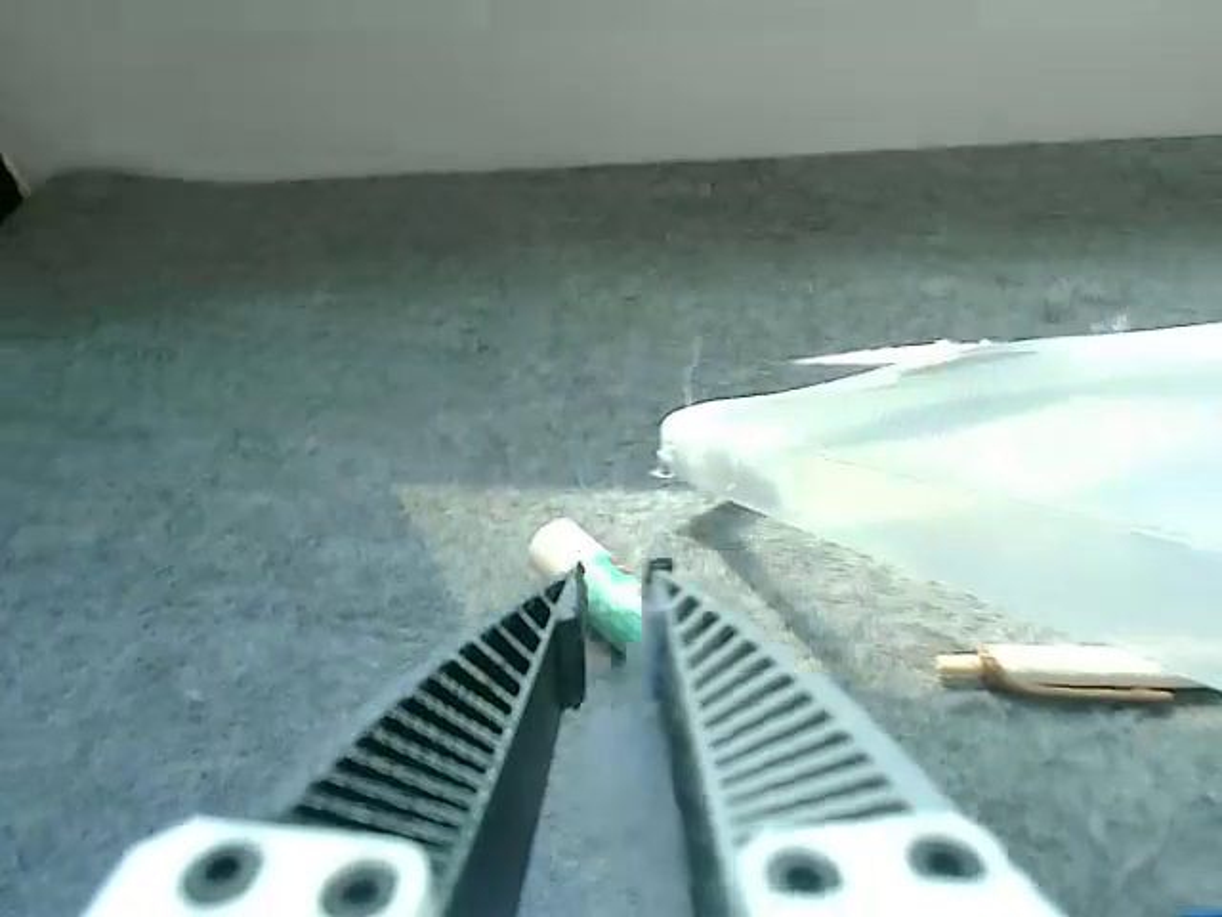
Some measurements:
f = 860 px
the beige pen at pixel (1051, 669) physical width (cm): 1.4
